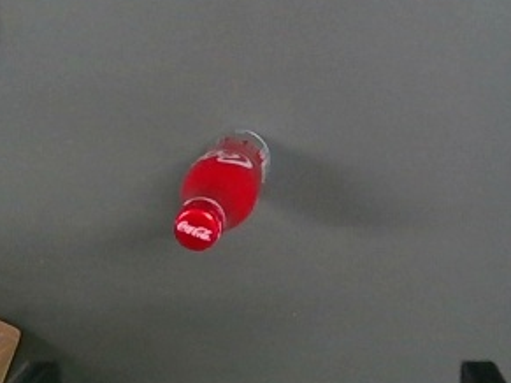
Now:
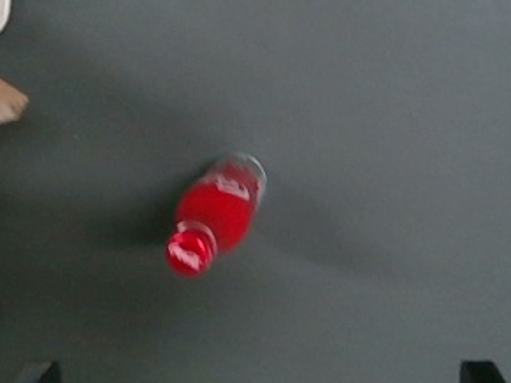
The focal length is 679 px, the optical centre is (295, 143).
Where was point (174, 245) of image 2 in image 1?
[183, 223]
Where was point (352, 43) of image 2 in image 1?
out of view
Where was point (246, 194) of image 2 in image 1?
[249, 163]
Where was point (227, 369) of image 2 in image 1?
[264, 350]
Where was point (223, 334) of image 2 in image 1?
[254, 315]
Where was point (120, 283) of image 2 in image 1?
[140, 282]
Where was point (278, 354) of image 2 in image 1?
[312, 325]
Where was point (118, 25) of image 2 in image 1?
[91, 20]
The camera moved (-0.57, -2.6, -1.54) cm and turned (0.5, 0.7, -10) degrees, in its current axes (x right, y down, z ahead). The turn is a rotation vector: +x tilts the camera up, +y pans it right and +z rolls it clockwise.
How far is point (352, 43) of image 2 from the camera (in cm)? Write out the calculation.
In image 1: out of view, so can't triangulate
Estimated depth ≈ 57.7 cm
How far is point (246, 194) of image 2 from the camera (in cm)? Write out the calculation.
In image 1: (249, 163)
Lens distortion: small
Without the rotation = (249, 163) rotated by (-0.5, -0.7, 10) degrees = (237, 160)
Shift in y = 160 - 194 = -34 px
Pixels from centre = 160 - 143 = 17 px
Depth = (focal length * move down - pixels from centre * move ahead) / shift = (679 * (-2.6) - 17 * (-1.54)) / (-34) = (-1765.4 - (-26.18)) / (-34) = -1739.22 / (-34) = 51.2 cm
